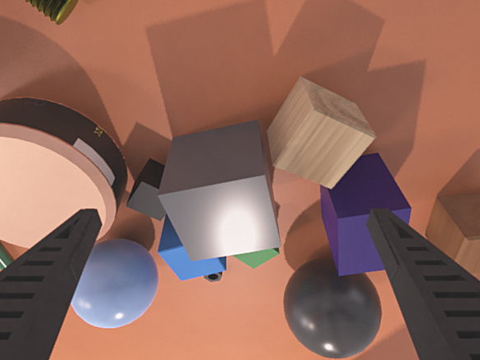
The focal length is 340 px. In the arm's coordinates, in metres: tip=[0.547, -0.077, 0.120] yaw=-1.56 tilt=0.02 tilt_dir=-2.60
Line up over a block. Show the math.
Block: pixel (220, 192)
Going straight down, the gripper lands at: (233, 115)
Error right in the picture ~ -0.006 m
Error up in the picture ~ -0.012 m
Picture right, in the arm's axes = (cos(yaw), sin(yaw)) = (cos(-1.56), sin(-1.56)) = (0.011, -1.000)
Picture up, in the arm's axes = (-sin(yaw), cos(yaw)) = (1.000, 0.011)
Move = error right * picture right + error up * picture up = -0.006 * (0.011, -1.000) + (-0.012) * (1.000, 0.011) = (-0.012, 0.006) m
Goal = tip + move = (0.547, -0.077) + (-0.012, 0.006) = (0.535, -0.071) m
Distance to move = sqrt((-0.012)**2 + 0.006**2) = 0.013 m
Already lined up (within 0.02 m)? 0.013 < 0.02, so yes
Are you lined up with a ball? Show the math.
Ball: pixel (116, 284)
Going straight down, the gripper lands at: (233, 115)
Error right in the picture ~ -0.070 m
Error up in the picture ~ -0.087 m
Picture right, in the arm's axes = (cos(yaw), sin(yaw)) = (cos(-1.56), sin(-1.56)) = (0.011, -1.000)
Picture up, in the arm's axes = (-sin(yaw), cos(yaw)) = (1.000, 0.011)
Move = error right * picture right + error up * picture up = -0.070 * (0.011, -1.000) + (-0.087) * (1.000, 0.011) = (-0.088, 0.069) m
Goal = tip + move = (0.547, -0.077) + (-0.088, 0.069) = (0.459, -0.008) m
Distance to move = sqrt((-0.088)**2 + 0.069**2) = 0.112 m
Lined up (within 0.02 m)? 0.112 >= 0.02, so no
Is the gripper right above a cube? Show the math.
Cube: pixel (148, 191)
Going straight down, the gripper lands at: (233, 115)
Error right in the picture ~ -0.047 m
Error up in the picture ~ -0.034 m
Picture right, in the arm's axes = (cos(yaw), sin(yaw)) = (cos(-1.56), sin(-1.56)) = (0.011, -1.000)
Picture up, in the arm's axes = (-sin(yaw), cos(yaw)) = (1.000, 0.011)
Move = error right * picture right + error up * picture up = -0.047 * (0.011, -1.000) + (-0.034) * (1.000, 0.011) = (-0.035, 0.047) m
Goal = tip + move = (0.547, -0.077) + (-0.035, 0.047) = (0.512, -0.030) m
Distance to move = sqrt((-0.035)**2 + 0.047**2) = 0.059 m
Lined up (within 0.02 m)? 0.059 >= 0.02, so no
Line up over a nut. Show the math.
Nut: pixel (213, 276)
Going straight down, the gripper lands at: (233, 115)
Error right in the picture ~ -0.015 m
Error up in the picture ~ -0.139 m
Picture right, in the arm's axes = (cos(yaw), sin(yaw)) = (cos(-1.56), sin(-1.56)) = (0.011, -1.000)
Picture up, in the arm's axes = (-sin(yaw), cos(yaw)) = (1.000, 0.011)
Move = error right * picture right + error up * picture up = -0.015 * (0.011, -1.000) + (-0.139) * (1.000, 0.011) = (-0.139, 0.013) m
Goal = tip + move = (0.547, -0.077) + (-0.139, 0.013) = (0.408, -0.064) m
Distance to move = sqrt((-0.139)**2 + 0.013**2) = 0.140 m
Already lined up (within 0.02 m)? 0.140 >= 0.02, so no
